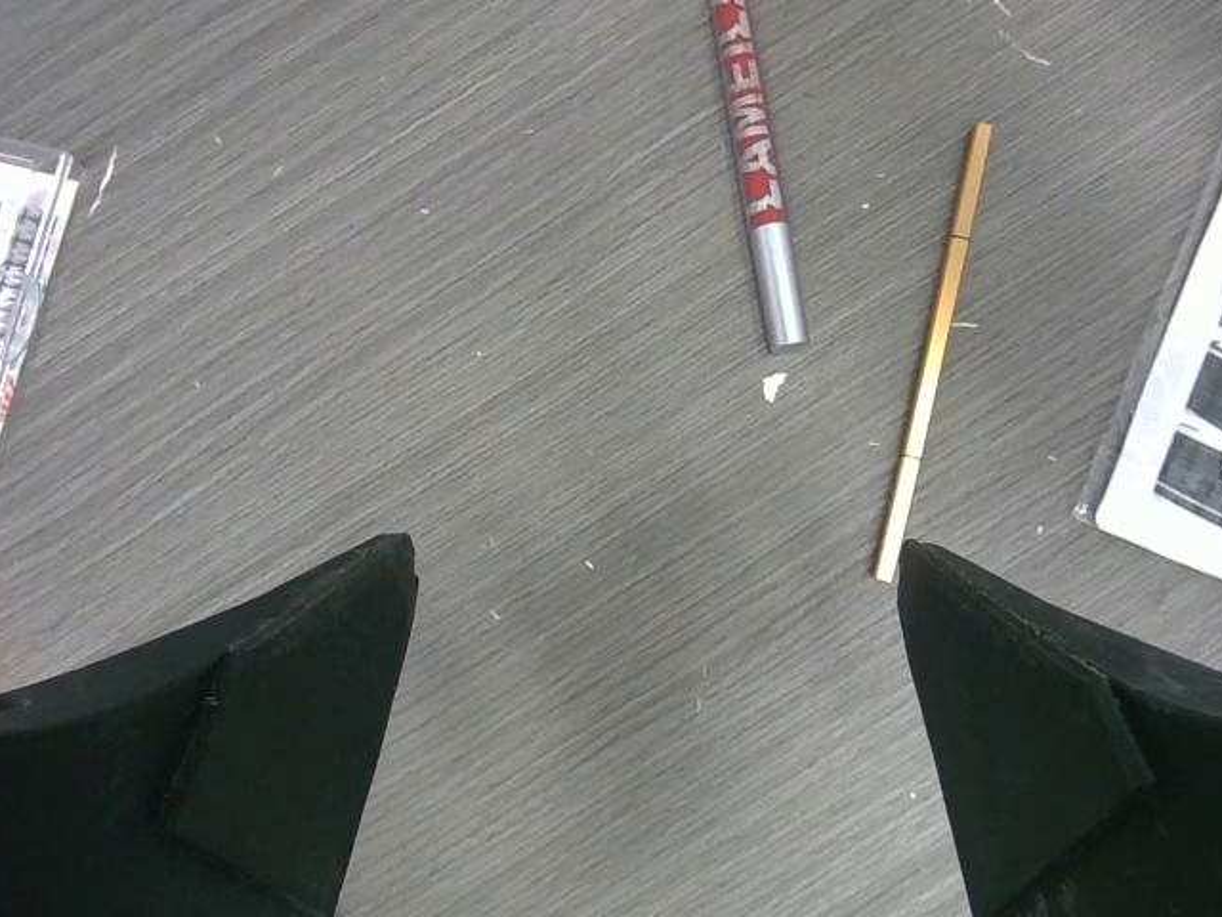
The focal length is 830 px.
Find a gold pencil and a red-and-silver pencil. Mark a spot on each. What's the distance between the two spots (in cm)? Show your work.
Gold pencil: pixel (969, 199), depth ≈ 26.7 cm
Red-and-silver pencil: pixel (772, 209), depth ≈ 26.1 cm
Offset across the image ≈ 6.5 cm
Depth offset = 26.7 - 26.1 = 0.6 cm
Straight-line distance = sqrt(offset across the image^2 + depth offset^2) = sqrt(6.5^2 + 0.6^2) = 6.5 cm
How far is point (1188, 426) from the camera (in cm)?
26.2
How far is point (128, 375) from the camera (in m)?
0.276
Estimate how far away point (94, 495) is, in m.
0.273
